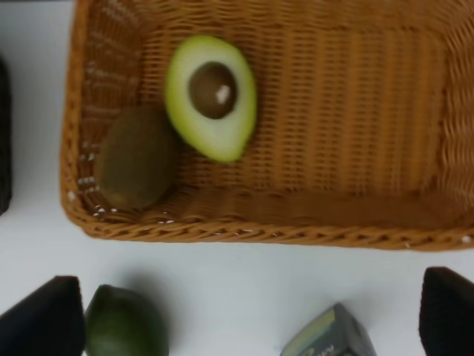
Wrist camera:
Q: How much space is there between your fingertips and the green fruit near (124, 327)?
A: It's 0.209 m.
